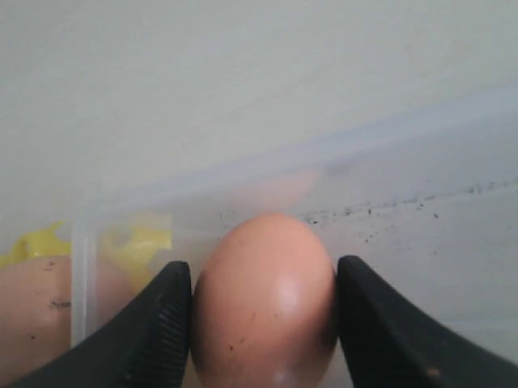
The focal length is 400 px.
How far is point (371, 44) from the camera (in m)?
0.146
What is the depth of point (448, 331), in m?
0.078
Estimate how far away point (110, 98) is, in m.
0.208
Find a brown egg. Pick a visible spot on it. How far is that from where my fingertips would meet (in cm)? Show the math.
Where the fingertips would meet: pixel (262, 290), depth: about 12.0 cm
Brown egg: pixel (263, 331), depth: about 9.4 cm
Forward = object depth - fingertip depth = 9.4 - 12.0 = -2.6 cm
Right of the fingertips: about 0.0 cm
Down from the fingertips: about 0.2 cm
Total distance = sqrt(forward^2 + right^2 + down^2) = sqrt((-2.6)^2 + 0.0^2 + 0.2^2) = 2.6 cm
